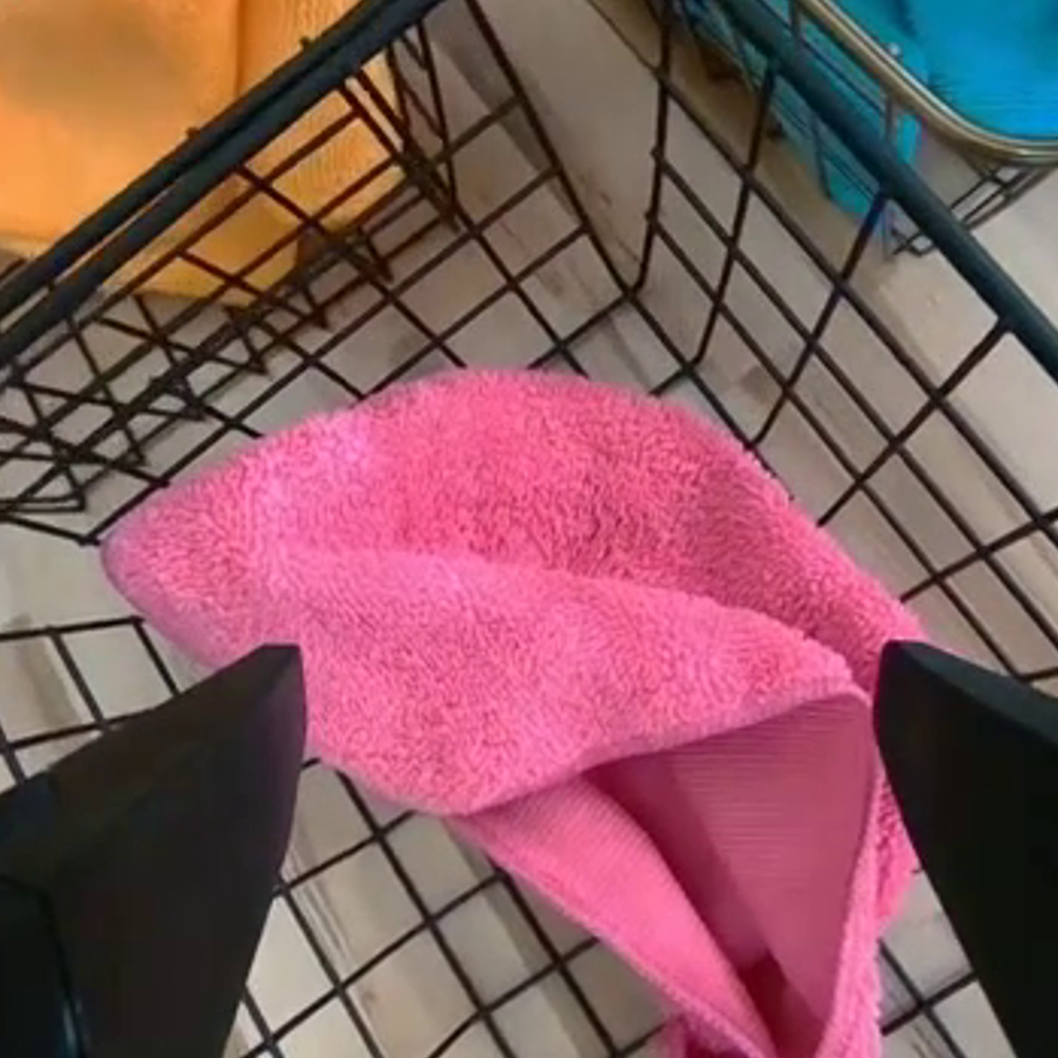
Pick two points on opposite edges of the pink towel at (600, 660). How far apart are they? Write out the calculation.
Real size ≈ 17.9 cm
Edge pixels: (309, 422), (895, 903)
Size in pixels = √((895 - 309)² + (903 - 422)²) = 758 px
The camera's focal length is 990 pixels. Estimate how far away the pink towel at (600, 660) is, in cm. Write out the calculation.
Distance from the camera = focal length × real size / size in pixels = 990 × 17.9 / 758 = 23.4 cm
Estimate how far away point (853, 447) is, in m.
0.272
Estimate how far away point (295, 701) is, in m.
0.101
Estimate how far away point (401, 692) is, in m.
0.227
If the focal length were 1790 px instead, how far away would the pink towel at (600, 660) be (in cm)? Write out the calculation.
Distance from the camera = focal length × real size / size in pixels = 1790 × 17.9 / 758 = 42.3 cm
